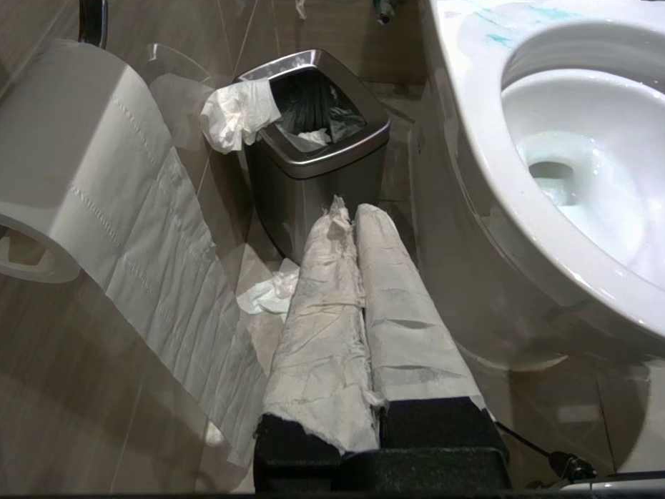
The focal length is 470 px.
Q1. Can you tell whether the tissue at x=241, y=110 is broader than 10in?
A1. No

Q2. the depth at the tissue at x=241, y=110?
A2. Roughly 67.4cm

